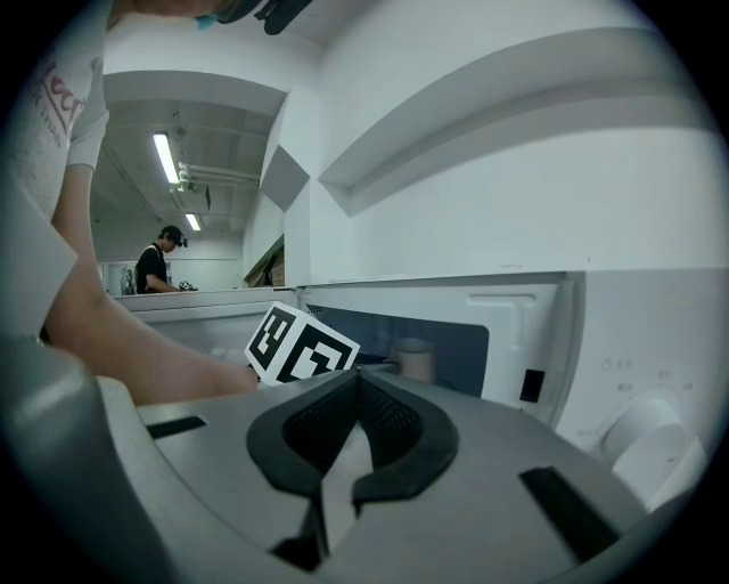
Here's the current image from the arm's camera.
camera-to-pixel <224, 273> distance - 426.0 centimeters
the cup at <415, 356> camera distance - 24.8 centimeters
pixel <334, 253> observed depth - 69.6 centimeters
pixel <210, 233> distance from lens - 392.5 centimeters
